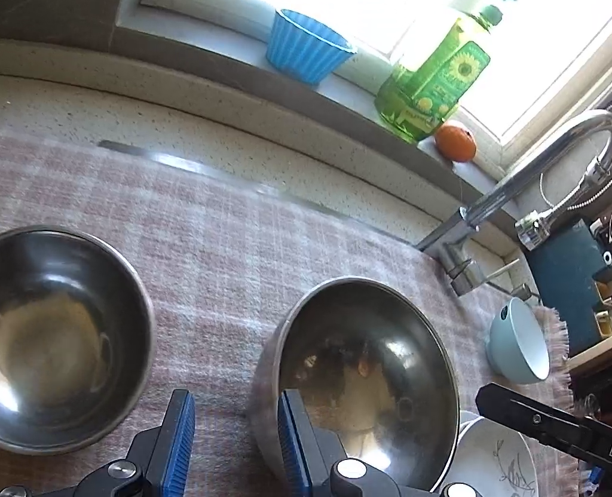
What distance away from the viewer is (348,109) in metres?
0.46

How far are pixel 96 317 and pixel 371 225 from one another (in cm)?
36.7

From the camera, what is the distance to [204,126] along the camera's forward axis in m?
0.42

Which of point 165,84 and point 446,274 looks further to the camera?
point 446,274

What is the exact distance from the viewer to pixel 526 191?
713 mm

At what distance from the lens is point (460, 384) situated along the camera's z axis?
35.0 centimetres

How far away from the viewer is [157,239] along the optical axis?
0.832ft

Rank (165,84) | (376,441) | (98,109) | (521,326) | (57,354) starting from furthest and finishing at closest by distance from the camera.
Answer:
(521,326), (165,84), (98,109), (376,441), (57,354)

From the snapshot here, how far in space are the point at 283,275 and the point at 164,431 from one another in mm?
216

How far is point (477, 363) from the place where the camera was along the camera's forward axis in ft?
1.30

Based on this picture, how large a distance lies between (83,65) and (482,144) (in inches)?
27.89

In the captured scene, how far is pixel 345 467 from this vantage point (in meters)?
0.07

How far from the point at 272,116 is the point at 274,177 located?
8.4 centimetres

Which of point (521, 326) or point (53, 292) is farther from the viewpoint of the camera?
point (521, 326)

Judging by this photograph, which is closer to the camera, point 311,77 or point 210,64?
point 210,64

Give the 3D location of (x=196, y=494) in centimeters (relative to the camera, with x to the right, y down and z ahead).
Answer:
(-5.8, 14.0, 16.9)

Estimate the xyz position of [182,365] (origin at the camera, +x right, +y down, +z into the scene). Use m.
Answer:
(-0.076, 0.072, 0.210)

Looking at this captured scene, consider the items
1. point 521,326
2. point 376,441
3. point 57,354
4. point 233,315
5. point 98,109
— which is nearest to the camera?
point 57,354

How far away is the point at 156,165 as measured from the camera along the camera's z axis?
30.2 cm

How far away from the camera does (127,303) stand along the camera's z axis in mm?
165

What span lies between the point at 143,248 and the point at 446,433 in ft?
0.81

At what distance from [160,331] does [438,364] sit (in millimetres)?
190

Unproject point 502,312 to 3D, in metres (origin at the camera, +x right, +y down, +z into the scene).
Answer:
(0.245, 0.067, 0.401)
